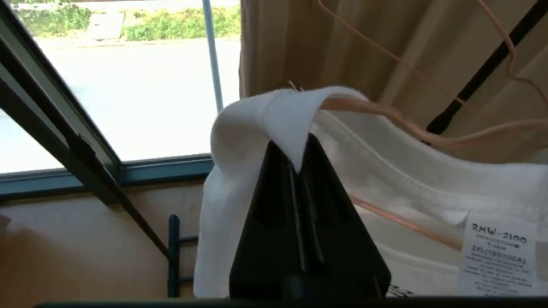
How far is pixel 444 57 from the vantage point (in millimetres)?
516

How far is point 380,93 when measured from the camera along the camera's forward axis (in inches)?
23.24

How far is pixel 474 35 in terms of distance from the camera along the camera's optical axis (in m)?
0.480

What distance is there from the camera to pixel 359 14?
0.447 metres

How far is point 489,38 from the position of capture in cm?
48.1

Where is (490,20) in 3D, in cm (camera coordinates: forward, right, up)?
(46.0, 36.7, 22.4)

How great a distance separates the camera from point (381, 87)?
1.895 feet

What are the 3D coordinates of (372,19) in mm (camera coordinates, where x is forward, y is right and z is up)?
(460, 170, 226)

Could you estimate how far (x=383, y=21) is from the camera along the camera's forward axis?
0.465 m

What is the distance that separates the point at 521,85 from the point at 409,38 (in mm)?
255

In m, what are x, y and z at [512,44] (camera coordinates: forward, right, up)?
(0.484, 0.425, 0.195)

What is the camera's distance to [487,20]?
0.460m

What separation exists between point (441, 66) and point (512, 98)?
0.176 metres

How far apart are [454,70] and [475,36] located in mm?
70

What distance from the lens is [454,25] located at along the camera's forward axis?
1.536 ft
